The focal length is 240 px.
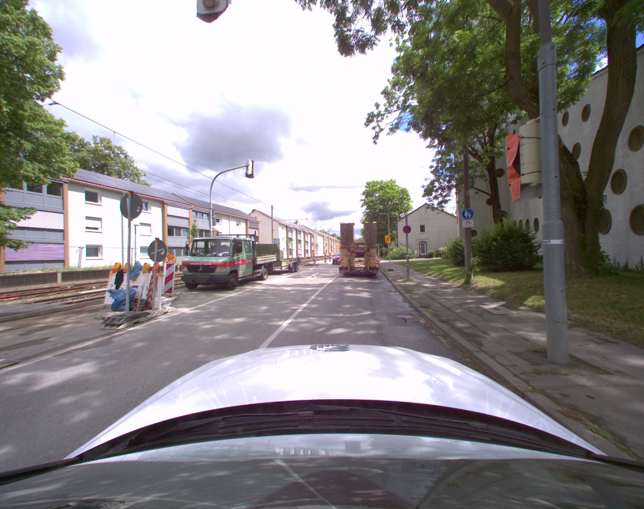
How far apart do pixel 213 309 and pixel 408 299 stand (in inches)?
230

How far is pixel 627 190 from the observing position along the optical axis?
27.0 ft

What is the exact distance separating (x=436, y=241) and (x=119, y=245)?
41177 mm

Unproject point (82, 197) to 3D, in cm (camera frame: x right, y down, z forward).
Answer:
(-2246, -503, 2214)

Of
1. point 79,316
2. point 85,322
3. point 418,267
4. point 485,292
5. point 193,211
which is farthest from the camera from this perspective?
point 193,211

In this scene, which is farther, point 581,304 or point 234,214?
point 234,214

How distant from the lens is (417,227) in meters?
38.8

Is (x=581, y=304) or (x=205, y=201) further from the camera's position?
(x=205, y=201)

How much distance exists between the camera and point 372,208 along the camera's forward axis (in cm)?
5241

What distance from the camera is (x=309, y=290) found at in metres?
10.1

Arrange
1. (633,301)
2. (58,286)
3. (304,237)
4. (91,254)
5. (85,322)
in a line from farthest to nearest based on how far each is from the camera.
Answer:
(304,237) > (91,254) > (58,286) > (85,322) > (633,301)

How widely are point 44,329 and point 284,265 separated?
1318 cm

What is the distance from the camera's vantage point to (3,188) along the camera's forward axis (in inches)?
585

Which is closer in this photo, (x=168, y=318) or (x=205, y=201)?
(x=168, y=318)

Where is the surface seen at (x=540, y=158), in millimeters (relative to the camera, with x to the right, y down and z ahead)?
(2767, -1203, 3118)

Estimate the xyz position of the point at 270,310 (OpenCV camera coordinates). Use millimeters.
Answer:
(-1559, 1577, 6720)

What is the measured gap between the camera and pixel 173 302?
7.79 m

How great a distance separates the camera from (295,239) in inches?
2586

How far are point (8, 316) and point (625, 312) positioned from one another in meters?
12.8

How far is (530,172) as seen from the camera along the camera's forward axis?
10.9 ft

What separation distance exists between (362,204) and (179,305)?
52.9 meters

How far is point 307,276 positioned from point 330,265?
12.8m

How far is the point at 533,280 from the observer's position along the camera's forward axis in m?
6.97
